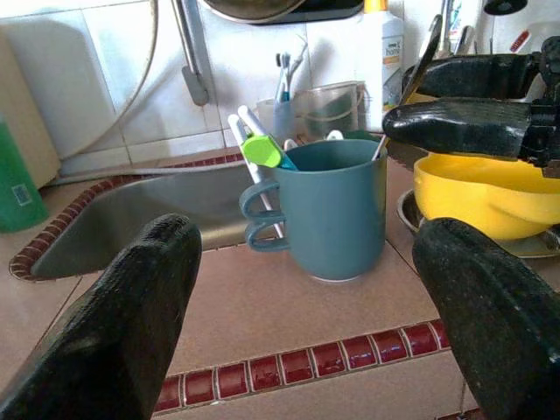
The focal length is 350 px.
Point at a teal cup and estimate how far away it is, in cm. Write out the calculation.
Position in the image: (331, 212)
Endpoints: (240, 207), (384, 211)
Size in pixels = √((384 - 240)² + (211 - 207)²) = 144 px
True size ≈ 10.6 cm
Distance = focal length × true size / size in pixels = 350 × 10.6 / 144 = 25.8 cm
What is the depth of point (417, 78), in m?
0.19
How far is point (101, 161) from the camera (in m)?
0.69
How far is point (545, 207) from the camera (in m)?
0.21
